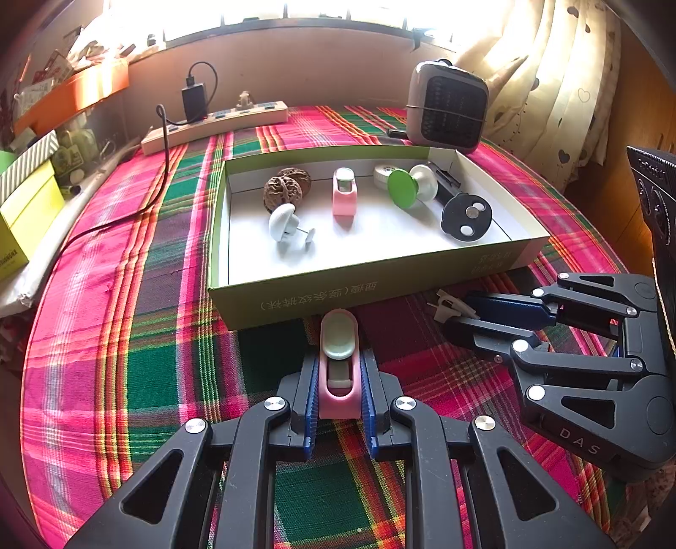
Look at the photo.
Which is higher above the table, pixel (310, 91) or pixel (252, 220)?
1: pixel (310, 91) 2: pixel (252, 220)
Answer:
1: pixel (310, 91)
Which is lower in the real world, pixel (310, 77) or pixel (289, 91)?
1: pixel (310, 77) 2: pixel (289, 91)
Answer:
2: pixel (289, 91)
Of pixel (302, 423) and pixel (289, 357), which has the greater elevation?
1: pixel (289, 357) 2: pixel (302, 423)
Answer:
2: pixel (302, 423)
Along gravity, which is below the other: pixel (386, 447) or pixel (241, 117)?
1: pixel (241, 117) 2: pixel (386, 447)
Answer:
1: pixel (241, 117)
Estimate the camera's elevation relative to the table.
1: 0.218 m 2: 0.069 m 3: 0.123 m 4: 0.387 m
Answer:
3: 0.123 m
